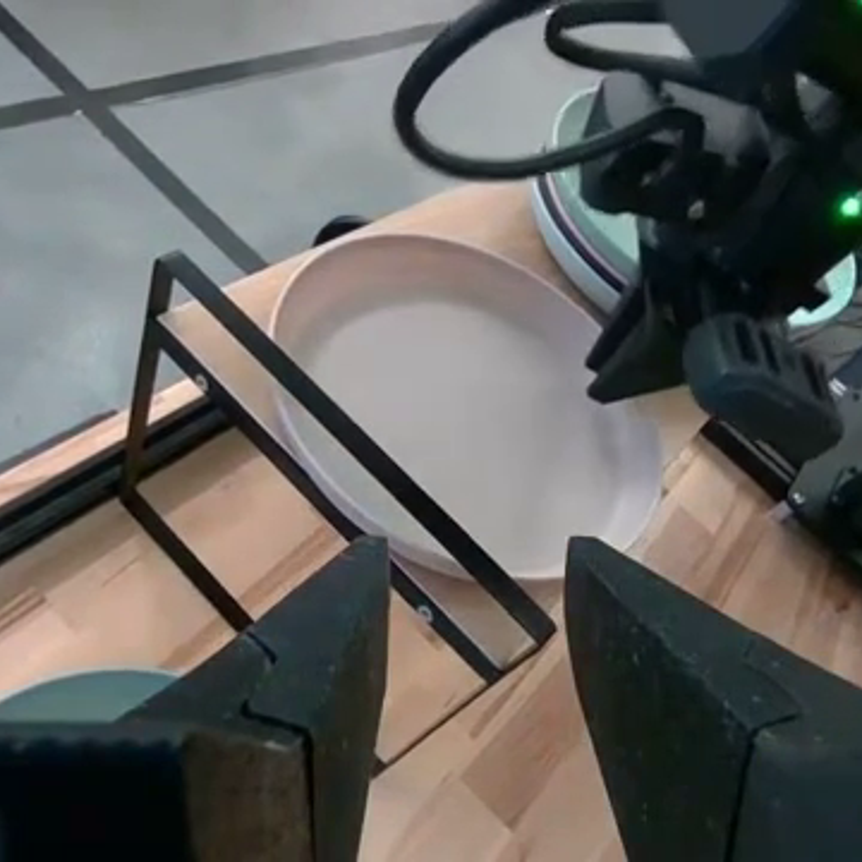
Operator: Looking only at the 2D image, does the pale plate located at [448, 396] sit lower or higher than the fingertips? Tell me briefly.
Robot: The pale plate located at [448, 396] is higher in the 2D image.
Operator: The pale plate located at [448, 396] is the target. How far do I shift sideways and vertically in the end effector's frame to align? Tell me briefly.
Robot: Shift 4mm right and 48mm down.
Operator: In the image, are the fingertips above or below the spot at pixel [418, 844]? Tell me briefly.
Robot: The fingertips appear above the spot at pixel [418, 844] in the image.
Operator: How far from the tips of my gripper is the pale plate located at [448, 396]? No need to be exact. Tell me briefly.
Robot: About 250mm.
